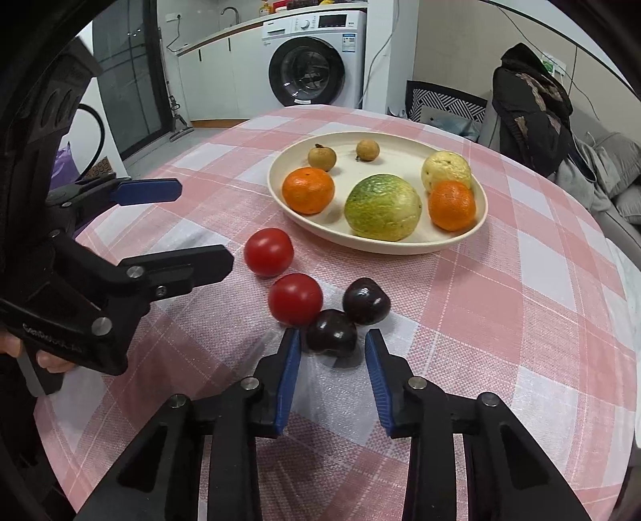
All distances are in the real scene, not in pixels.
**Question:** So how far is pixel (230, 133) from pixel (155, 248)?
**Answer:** Pixel (155, 248) lies at a distance from pixel (230, 133) of about 11.0 inches.

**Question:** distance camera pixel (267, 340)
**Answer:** The range from the camera to pixel (267, 340) is 5.2 inches.

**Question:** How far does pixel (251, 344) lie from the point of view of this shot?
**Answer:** The camera sees pixel (251, 344) at a depth of 5.2 inches.

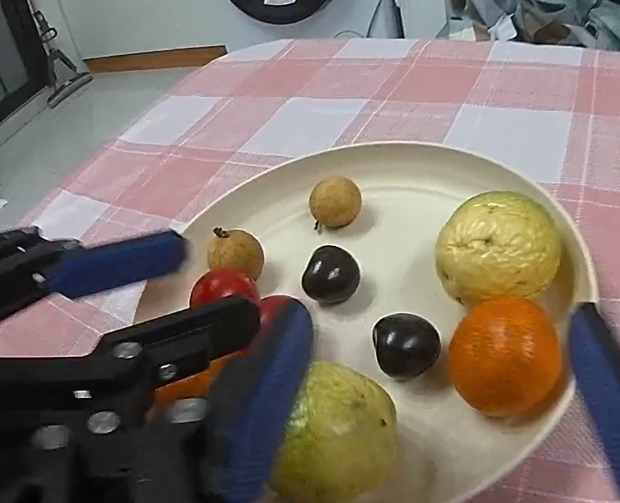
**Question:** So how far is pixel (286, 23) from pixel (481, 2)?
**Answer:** Pixel (481, 2) lies at a distance from pixel (286, 23) of about 21.0 inches.

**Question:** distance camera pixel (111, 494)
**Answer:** The range from the camera to pixel (111, 494) is 3.2 inches.

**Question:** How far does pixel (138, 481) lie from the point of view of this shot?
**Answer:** The camera sees pixel (138, 481) at a depth of 2.8 inches.

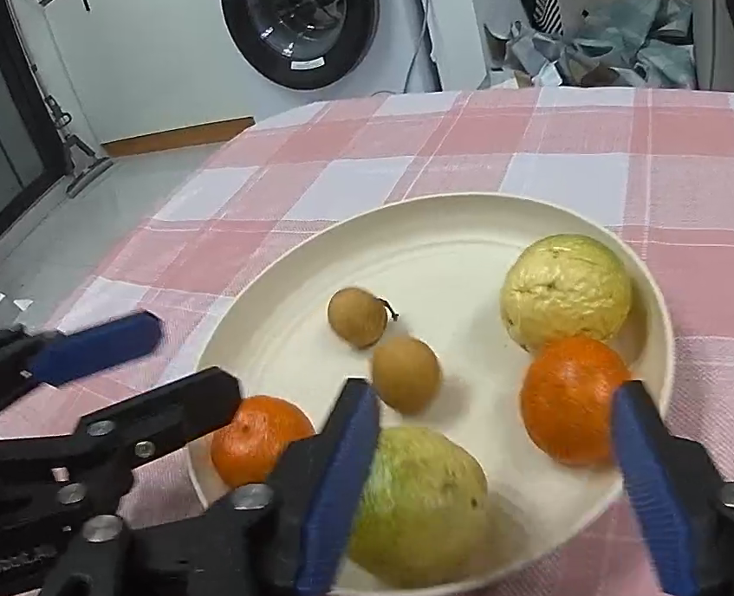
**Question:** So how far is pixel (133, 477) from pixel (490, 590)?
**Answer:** Pixel (490, 590) lies at a distance from pixel (133, 477) of about 4.4 inches.

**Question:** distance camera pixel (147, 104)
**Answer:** The range from the camera to pixel (147, 104) is 73.2 inches.

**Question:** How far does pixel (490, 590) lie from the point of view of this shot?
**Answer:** The camera sees pixel (490, 590) at a depth of 5.9 inches.

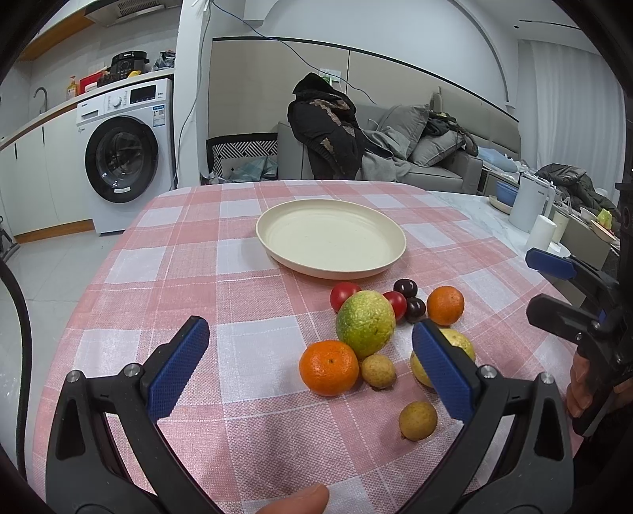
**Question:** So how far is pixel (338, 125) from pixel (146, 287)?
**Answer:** Pixel (146, 287) lies at a distance from pixel (338, 125) of about 39.9 inches.

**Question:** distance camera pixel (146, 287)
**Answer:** The range from the camera to pixel (146, 287) is 8.9 inches.

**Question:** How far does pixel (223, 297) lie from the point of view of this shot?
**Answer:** The camera sees pixel (223, 297) at a depth of 9.1 inches.

